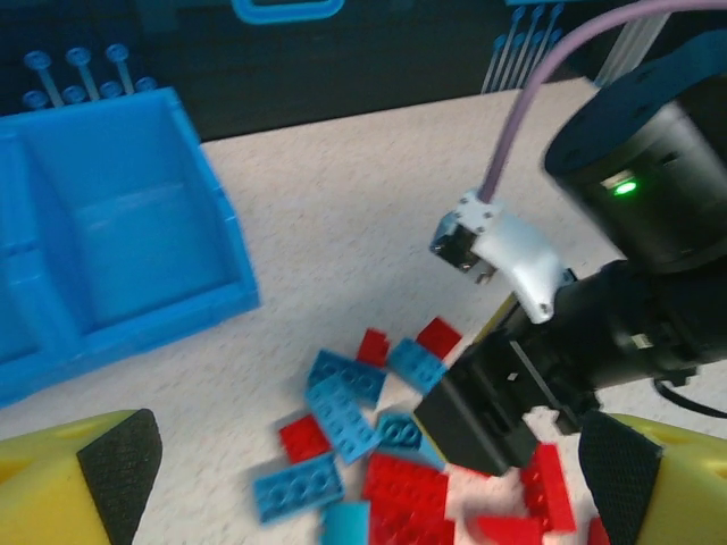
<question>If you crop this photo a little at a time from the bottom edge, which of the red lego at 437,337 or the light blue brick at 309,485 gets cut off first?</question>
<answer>the light blue brick</answer>
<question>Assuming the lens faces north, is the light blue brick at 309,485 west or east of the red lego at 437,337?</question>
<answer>west</answer>
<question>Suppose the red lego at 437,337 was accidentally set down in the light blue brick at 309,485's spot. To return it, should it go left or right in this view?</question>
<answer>right</answer>
